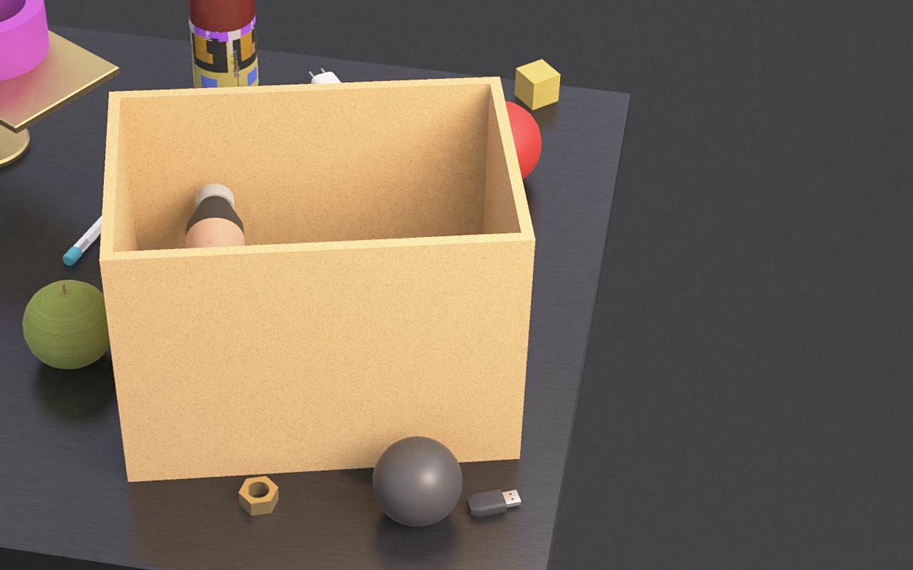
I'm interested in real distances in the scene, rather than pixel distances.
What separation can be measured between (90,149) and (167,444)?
17.09 inches

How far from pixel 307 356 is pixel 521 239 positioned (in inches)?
7.15

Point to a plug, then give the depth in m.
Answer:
[492, 502], 1.393 m

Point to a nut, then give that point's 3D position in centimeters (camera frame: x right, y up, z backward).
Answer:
[256, 489], at (-15.1, -15.4, -140.3)

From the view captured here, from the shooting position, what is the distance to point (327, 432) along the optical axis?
4.596 feet

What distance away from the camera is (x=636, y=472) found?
255.3 centimetres

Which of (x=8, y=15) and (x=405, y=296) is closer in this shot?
(x=405, y=296)

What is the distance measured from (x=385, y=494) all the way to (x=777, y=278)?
1624 millimetres

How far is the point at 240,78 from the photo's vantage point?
1711 millimetres

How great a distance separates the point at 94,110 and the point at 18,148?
0.306ft

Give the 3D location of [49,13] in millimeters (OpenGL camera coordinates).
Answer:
(-739, 493, -3378)

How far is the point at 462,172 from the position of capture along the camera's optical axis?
58.87 inches

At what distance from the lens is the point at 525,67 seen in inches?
70.62

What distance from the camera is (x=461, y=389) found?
1.386m

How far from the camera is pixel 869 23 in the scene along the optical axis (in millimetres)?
3429

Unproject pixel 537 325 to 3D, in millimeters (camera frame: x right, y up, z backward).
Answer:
(68, -34, -1559)

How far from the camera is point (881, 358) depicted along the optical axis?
2.742 m

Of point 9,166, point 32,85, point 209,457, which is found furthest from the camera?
point 9,166

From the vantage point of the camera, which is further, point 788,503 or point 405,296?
point 788,503
